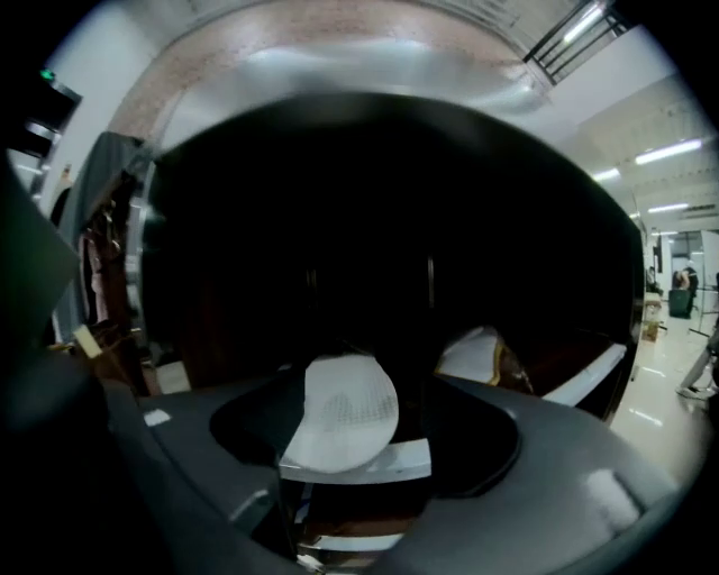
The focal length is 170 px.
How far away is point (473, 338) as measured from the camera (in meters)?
0.252

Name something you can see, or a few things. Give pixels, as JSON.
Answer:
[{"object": "slipper", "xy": [343, 410]}]

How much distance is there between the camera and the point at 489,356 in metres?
0.197

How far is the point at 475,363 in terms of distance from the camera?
193 millimetres

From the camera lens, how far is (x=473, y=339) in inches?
9.78
